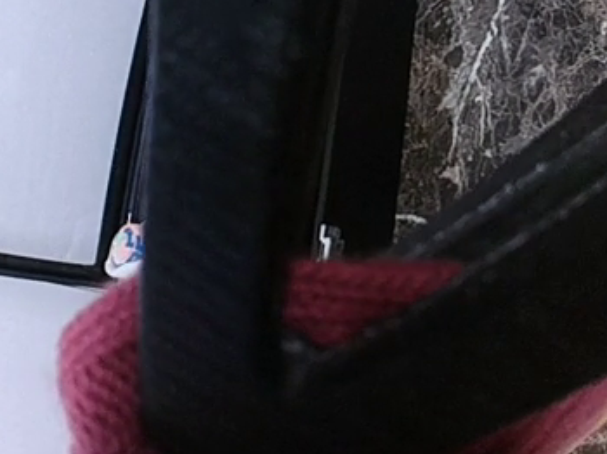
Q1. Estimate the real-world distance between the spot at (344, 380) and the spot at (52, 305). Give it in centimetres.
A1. about 59.5 centimetres

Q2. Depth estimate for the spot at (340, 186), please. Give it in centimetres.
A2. about 37.5 centimetres

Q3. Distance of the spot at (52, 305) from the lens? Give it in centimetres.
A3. about 57.2 centimetres

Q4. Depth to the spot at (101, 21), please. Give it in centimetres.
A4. about 54.8 centimetres

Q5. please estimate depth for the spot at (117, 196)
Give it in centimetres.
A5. about 54.6 centimetres

